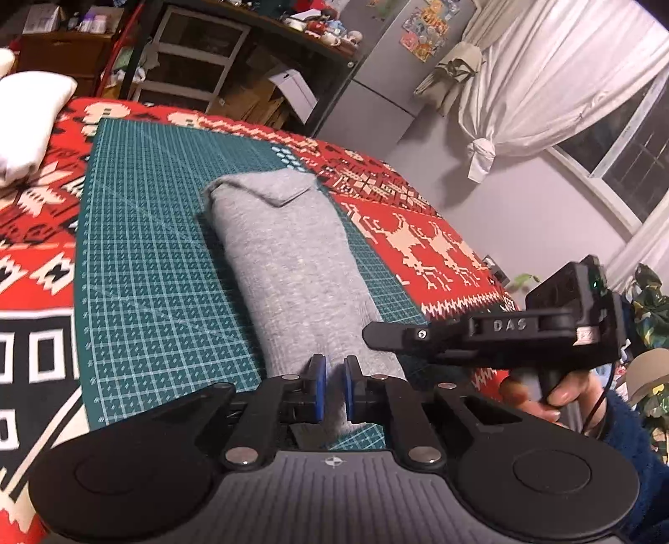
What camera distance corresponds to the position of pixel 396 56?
3.884 ft

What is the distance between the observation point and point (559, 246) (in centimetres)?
112.8

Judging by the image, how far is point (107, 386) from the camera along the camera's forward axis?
12.2 centimetres

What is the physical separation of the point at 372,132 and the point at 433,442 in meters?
1.74

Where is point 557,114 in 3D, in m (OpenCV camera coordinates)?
(1.007, -0.804, 0.958)

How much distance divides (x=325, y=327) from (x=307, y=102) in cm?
149.1

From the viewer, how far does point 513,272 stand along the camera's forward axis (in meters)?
1.30

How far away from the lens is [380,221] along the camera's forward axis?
0.45 metres

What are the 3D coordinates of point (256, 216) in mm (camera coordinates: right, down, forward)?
(-54, -53, 209)

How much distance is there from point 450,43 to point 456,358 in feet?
5.79

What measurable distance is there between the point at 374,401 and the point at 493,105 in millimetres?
1639

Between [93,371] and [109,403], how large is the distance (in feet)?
0.07

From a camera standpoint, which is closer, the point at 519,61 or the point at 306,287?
the point at 306,287

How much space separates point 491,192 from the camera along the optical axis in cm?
134.8

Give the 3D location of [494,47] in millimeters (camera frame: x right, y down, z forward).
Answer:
(842, -1292, 1086)

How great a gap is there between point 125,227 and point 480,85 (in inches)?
66.30

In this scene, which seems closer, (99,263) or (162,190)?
(99,263)

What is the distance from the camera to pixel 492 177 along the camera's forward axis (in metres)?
1.33

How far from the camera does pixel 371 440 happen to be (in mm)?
184

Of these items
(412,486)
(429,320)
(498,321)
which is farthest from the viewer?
(429,320)

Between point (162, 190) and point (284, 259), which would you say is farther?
point (162, 190)

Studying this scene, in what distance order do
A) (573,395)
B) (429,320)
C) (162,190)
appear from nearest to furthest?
(573,395) → (162,190) → (429,320)

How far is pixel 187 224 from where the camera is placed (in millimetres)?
231
